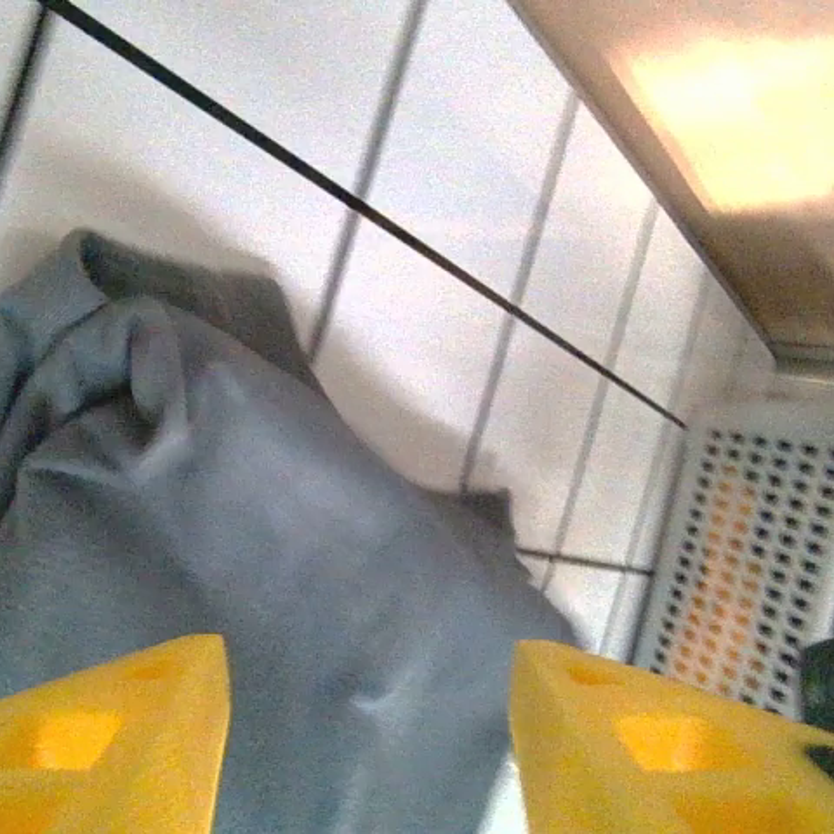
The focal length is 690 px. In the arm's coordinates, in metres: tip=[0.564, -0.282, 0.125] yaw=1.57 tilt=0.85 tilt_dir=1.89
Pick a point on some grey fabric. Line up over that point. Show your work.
Grey fabric: at (19, 534)
Spot straight below the gripper: (74, 513)
Offset right in the image ~ -0.011 m
Offset up in the image ~ -0.003 m
Image right, in the arm's axes = (cos(yaw), sin(yaw)) = (cos(1.57), sin(1.57)) = (0.001, 1.000)
Image up, in the arm's axes = (-sin(yaw), cos(yaw)) = (-1.000, 0.001)
Move = offset right * image right + offset up * image up = -0.011 * (0.001, 1.000) + (-0.003) * (-1.000, 0.001) = (0.003, -0.011) m
Goal = tip + move = (0.564, -0.282) + (0.003, -0.011) = (0.567, -0.293) m
Length of the move = sqrt(0.003**2 + (-0.011)**2) = 0.011 m
Lined up before the move (within 0.02 m)? 0.011 < 0.02, so yes
